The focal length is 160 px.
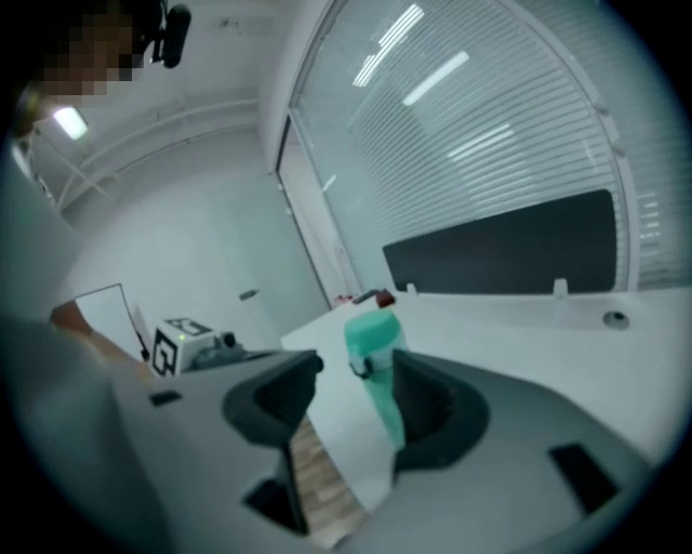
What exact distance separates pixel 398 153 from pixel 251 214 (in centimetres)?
179.7

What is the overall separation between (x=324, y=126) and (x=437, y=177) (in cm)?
79.1

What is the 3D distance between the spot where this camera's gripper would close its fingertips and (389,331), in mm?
54

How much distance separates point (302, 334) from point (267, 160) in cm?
237.2

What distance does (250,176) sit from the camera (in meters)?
1.707

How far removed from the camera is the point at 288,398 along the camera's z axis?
68 millimetres

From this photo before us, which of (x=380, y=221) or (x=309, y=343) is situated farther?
(x=380, y=221)

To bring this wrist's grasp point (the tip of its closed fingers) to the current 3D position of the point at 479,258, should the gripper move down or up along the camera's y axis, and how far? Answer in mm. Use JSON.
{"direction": "up", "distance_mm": 98}

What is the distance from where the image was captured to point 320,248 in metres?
2.441

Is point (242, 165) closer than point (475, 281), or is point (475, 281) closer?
point (475, 281)

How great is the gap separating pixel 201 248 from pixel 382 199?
1973mm

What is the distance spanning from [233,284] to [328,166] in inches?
61.48

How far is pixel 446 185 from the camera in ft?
1.480

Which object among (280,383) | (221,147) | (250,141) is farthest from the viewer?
(250,141)

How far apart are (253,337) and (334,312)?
133.5 cm

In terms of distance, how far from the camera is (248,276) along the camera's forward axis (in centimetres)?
165.3

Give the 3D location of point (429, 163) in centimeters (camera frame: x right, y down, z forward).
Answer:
(27.8, -37.2, 46.2)

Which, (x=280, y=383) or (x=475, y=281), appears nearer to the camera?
(x=280, y=383)

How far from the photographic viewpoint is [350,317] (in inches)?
29.65

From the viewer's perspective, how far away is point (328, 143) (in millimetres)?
830

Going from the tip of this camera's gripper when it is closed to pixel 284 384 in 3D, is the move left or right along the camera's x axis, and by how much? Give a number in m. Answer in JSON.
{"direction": "left", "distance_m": 0.024}

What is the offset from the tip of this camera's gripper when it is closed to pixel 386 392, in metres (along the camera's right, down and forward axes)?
(0.045, 0.067, 0.032)

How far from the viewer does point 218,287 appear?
1.517m

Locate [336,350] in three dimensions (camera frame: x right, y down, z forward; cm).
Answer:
(-4.2, 27.1, 53.2)

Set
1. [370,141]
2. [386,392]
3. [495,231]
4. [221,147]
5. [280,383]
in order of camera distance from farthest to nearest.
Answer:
[221,147] → [370,141] → [495,231] → [386,392] → [280,383]

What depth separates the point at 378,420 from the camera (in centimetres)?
23.6

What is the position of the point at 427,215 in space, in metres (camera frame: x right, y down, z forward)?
(0.295, -0.212, 0.554)
